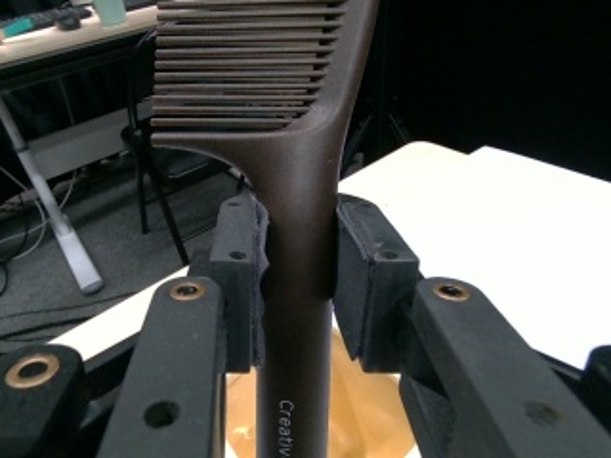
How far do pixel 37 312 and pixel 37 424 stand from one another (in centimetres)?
147.2

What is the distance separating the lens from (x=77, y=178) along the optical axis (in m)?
1.797

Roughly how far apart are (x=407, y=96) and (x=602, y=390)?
4.933 ft

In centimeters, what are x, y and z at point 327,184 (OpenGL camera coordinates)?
(0.5, 1.1, -9.8)

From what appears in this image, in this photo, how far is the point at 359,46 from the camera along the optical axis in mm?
95

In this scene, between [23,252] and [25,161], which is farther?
[23,252]

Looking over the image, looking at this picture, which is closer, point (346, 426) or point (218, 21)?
point (218, 21)

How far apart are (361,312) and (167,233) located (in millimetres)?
1537

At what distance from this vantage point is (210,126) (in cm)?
9.5

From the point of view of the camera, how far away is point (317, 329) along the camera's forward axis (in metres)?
0.104

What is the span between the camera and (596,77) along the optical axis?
39.14 inches

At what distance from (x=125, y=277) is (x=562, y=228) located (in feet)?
4.180

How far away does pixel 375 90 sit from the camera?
138.1 cm

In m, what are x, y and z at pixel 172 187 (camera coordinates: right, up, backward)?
(-0.350, 0.108, -1.064)

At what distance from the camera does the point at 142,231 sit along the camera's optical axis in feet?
5.066

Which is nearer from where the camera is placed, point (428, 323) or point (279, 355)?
point (428, 323)

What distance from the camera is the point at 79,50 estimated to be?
2.605ft

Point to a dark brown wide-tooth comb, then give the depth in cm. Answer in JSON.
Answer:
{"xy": [245, 65], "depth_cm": 9.4}
